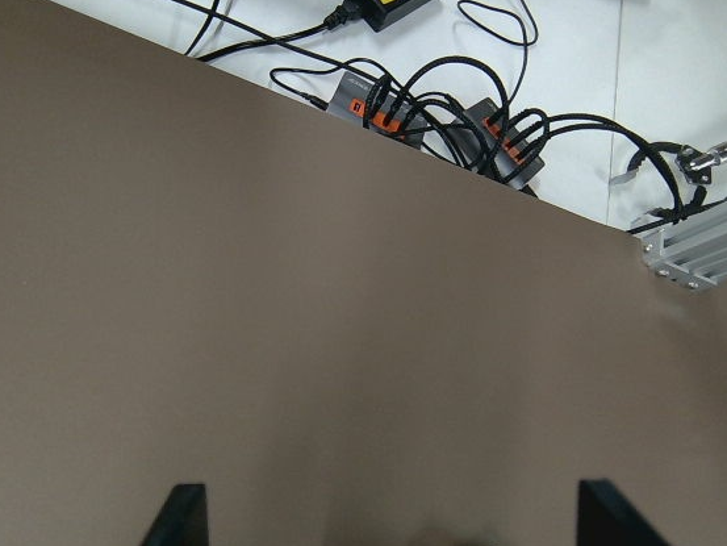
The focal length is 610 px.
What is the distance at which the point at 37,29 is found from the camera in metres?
0.445

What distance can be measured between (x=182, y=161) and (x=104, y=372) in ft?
0.542

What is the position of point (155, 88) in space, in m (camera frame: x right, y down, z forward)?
(-0.160, -0.142, 0.464)

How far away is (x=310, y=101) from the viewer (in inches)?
23.12

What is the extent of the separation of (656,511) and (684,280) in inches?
8.33

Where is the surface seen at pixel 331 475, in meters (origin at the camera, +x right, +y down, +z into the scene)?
(-0.021, 0.135, 0.409)

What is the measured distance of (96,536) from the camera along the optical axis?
347 mm

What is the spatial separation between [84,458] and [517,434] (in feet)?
0.997

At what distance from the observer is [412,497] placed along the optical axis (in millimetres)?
423

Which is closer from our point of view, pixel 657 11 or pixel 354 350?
pixel 354 350

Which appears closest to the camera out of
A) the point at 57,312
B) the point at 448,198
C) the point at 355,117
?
the point at 57,312

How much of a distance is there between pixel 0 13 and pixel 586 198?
585 mm

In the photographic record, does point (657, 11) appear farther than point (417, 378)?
Yes

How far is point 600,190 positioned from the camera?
0.702 meters

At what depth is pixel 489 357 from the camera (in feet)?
1.596

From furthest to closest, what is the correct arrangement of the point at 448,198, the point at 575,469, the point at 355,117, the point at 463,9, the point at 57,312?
the point at 463,9, the point at 355,117, the point at 448,198, the point at 575,469, the point at 57,312

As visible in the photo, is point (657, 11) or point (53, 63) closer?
point (53, 63)

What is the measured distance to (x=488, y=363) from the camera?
1.588ft

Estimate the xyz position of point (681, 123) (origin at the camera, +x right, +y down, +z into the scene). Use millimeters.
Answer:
(401, -189, 782)

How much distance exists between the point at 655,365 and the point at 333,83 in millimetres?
396

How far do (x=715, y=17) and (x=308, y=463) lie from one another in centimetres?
87.9

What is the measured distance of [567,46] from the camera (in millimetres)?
752

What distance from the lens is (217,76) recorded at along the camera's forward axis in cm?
48.8
